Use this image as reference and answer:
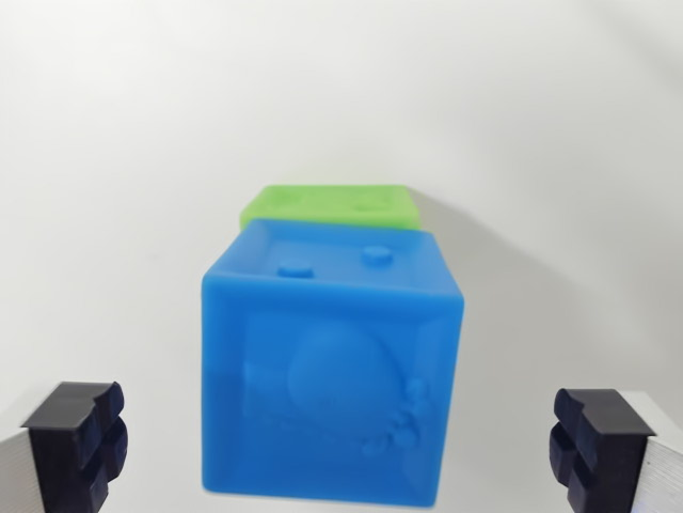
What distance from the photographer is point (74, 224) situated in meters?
0.209

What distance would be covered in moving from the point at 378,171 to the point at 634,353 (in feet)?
0.428

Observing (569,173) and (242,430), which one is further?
(569,173)

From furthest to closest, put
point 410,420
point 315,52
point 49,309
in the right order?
point 49,309 → point 315,52 → point 410,420

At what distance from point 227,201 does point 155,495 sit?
140mm

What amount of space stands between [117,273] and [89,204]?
2.8 centimetres

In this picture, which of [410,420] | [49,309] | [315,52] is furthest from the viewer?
[49,309]

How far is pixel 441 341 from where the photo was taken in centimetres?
11.3

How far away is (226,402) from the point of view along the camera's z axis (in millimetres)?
116

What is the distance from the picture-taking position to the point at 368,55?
0.191m

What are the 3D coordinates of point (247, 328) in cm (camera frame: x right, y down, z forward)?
(-2.1, 1.5, 11.2)

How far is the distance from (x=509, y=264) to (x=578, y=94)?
0.218 ft

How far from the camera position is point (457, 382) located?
0.228 meters

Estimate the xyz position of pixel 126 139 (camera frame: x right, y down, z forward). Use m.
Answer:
(-0.082, -0.044, 0.200)

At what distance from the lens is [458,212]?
0.207 meters

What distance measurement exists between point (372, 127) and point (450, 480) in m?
0.158

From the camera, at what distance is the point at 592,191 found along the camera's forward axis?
0.205m

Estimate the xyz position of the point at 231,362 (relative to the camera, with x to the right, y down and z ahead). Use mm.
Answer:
(-25, 22, 114)

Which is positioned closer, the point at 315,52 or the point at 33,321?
the point at 315,52

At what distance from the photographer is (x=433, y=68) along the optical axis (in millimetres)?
192

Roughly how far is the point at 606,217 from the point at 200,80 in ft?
0.524

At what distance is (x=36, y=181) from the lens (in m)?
0.204

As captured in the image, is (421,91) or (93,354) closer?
(421,91)
